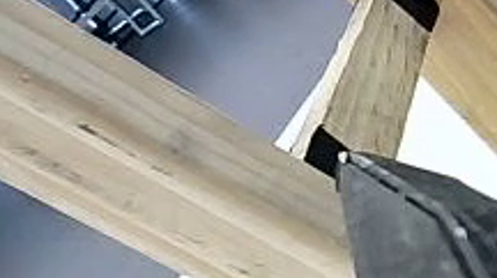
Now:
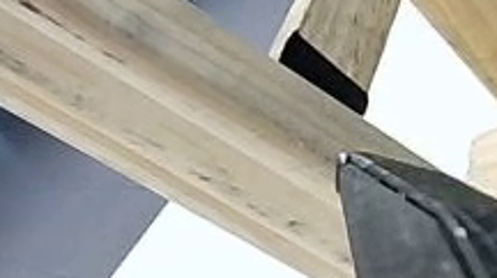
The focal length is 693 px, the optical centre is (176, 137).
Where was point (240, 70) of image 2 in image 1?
[273, 174]
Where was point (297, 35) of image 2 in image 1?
[321, 129]
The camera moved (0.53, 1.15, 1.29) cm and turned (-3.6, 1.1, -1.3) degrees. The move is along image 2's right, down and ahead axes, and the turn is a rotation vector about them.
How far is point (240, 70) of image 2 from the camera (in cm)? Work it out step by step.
In image 1: (273, 174)
Lens distortion: small
With the camera's turn undone = (273, 174) rotated by (3.6, -1.1, 1.3) degrees = (259, 132)
Shift in y = 132 - 70 = 62 px
Pixels from centre = 132 - 137 = -5 px
Depth = (focal length * move down - pixels from centre * move ahead) / shift = (693 * 1.15 - (-5) * 1.29) / 62 = (796.95 - (-6.45)) / 62 = 803.4 / 62 = 13.0 cm
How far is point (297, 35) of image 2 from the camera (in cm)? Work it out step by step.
In image 1: (321, 129)
Lens distortion: small
With the camera's turn undone = (321, 129) rotated by (3.6, -1.1, 1.3) degrees = (308, 89)
Shift in y = 89 - 35 = 54 px
Pixels from centre = 89 - 137 = -48 px
Depth = (focal length * move down - pixels from centre * move ahead) / shift = (693 * 1.15 - (-48) * 1.29) / 54 = (796.95 - (-61.92)) / 54 = 858.87 / 54 = 15.9 cm
